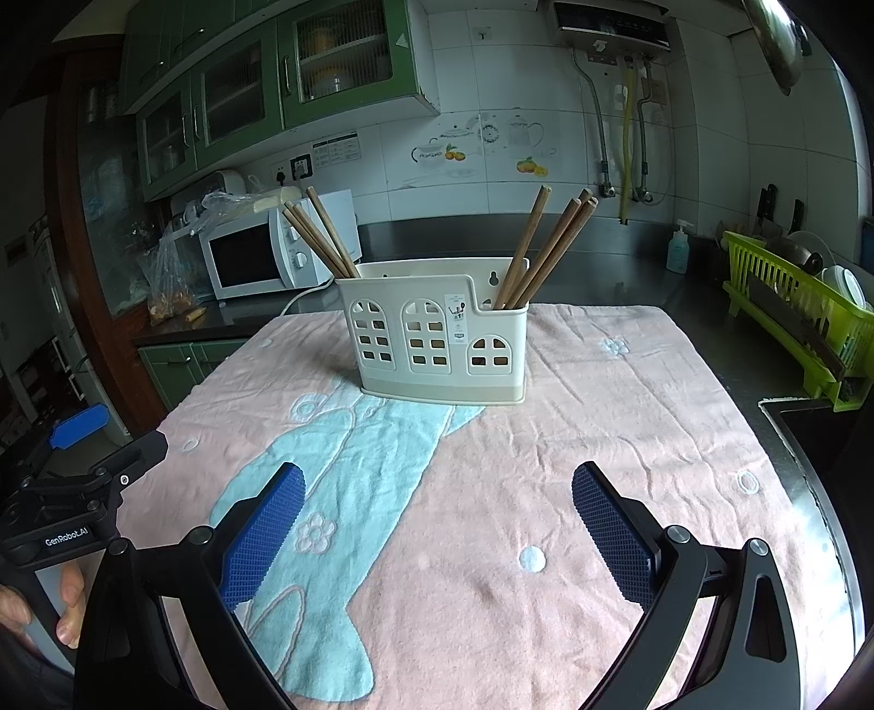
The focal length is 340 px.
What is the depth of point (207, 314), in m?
0.867
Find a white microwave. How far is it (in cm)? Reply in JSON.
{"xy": [256, 252], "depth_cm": 81.0}
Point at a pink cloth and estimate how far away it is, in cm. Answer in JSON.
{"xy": [456, 627], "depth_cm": 17.0}
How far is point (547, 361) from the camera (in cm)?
41.6
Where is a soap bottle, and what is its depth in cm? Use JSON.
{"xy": [678, 247], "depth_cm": 74.3}
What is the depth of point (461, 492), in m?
0.265
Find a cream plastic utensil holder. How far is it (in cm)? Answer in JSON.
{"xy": [426, 331], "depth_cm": 32.7}
